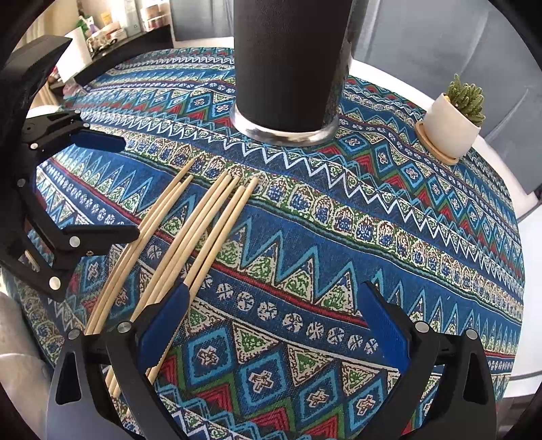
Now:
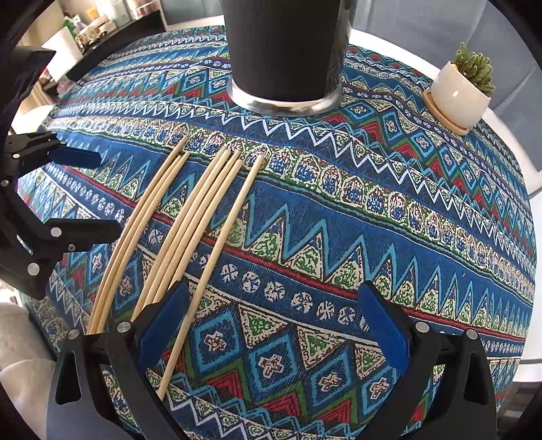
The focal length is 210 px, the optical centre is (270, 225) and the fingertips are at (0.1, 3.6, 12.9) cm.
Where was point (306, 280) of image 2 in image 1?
[297, 302]
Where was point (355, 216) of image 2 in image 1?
[344, 243]
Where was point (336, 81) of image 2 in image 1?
[333, 113]
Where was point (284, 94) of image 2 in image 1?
[283, 124]
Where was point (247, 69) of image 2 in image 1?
[251, 95]
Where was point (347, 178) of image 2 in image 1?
[338, 208]
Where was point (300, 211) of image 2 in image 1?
[294, 238]
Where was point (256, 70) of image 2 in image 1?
[259, 96]
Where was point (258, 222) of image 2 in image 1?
[254, 246]
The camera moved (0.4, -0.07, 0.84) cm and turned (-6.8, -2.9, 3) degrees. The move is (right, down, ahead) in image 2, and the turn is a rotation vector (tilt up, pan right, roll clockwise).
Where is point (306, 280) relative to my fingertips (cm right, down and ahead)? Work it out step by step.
Match in image 1: (297, 302)
Lens distortion: small
Corrected for the turn = (297, 302) rotated by (6.8, 2.9, -3) degrees = (310, 274)
Parallax in y = 274 − 280 = -6 px, too small to triangulate
Estimated depth ≈ 11.7 cm
Right of the camera ≈ 2.1 cm
Down from the camera ≈ 3.2 cm
From the fingertips = (right, down, depth) − fingertips = (2.1, 3.2, 11.7) − (0.1, 3.6, 12.9) = (2.0, -0.4, -1.2) cm
Is that point where the fingertips would close? yes
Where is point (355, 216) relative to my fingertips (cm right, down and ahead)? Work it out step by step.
Match in image 1: (344, 243)
Lens distortion: small
Corrected for the turn = (344, 243) rotated by (6.8, 2.9, -3) degrees = (356, 214)
Parallax in y = 214 − 216 = -2 px, too small to triangulate
Estimated depth ≈ 13.0 cm
Right of the camera ≈ 5.6 cm
Down from the camera ≈ -0.6 cm
From the fingertips = (right, down, depth) − fingertips = (5.6, -0.6, 13.0) − (0.1, 3.6, 12.9) = (5.5, -4.2, 0.1) cm
Is that point where the fingertips would close? no
